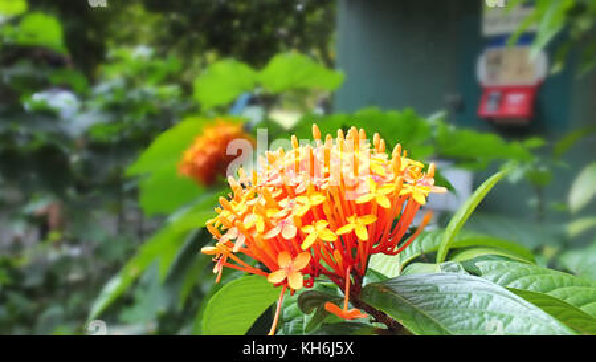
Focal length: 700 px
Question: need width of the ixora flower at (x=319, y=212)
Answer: Approx. 10.6 cm

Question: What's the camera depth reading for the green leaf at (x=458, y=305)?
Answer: Approx. 29.0 cm

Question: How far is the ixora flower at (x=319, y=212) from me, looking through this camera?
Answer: Approx. 30.4 cm

